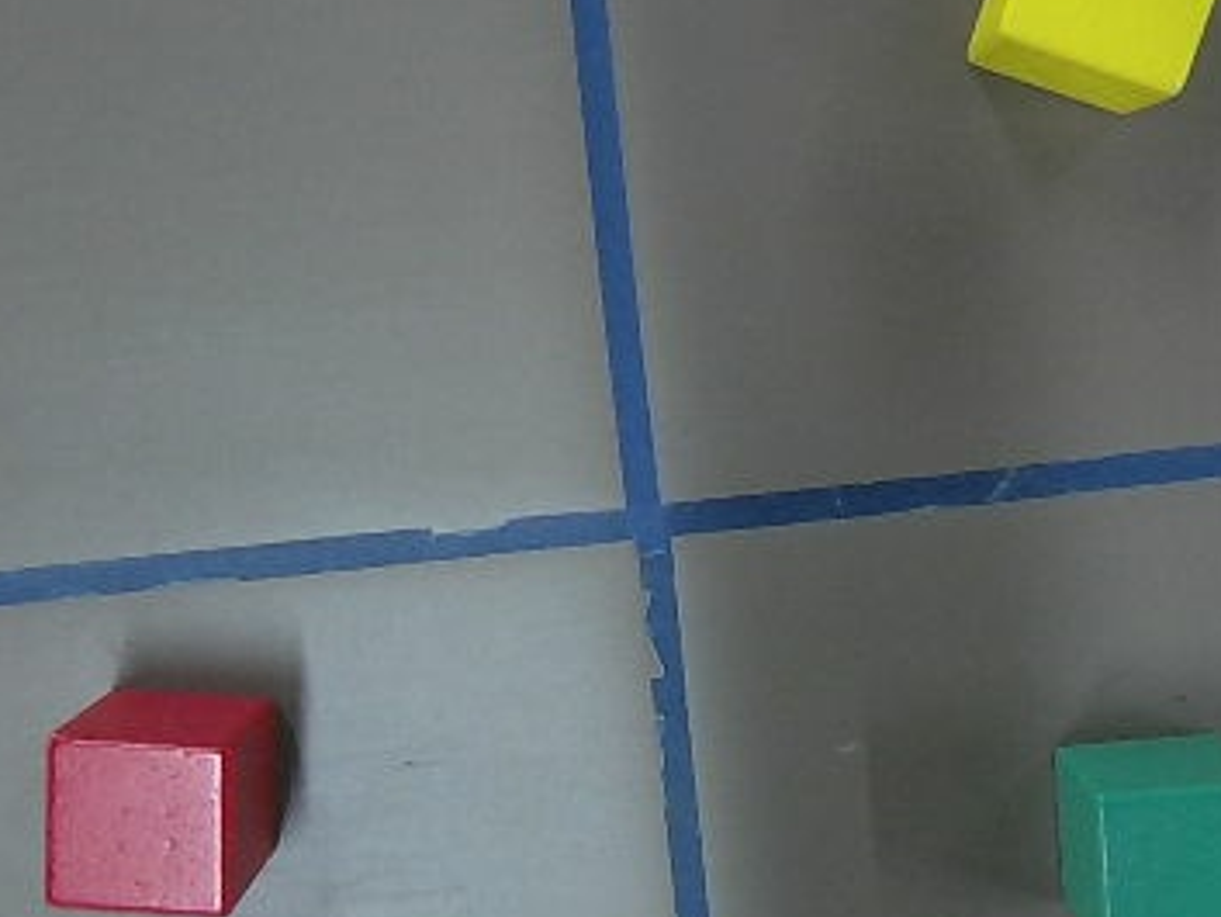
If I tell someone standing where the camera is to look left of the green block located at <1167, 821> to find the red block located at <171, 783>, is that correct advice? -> yes
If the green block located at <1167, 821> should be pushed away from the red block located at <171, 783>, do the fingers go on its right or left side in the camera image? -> left
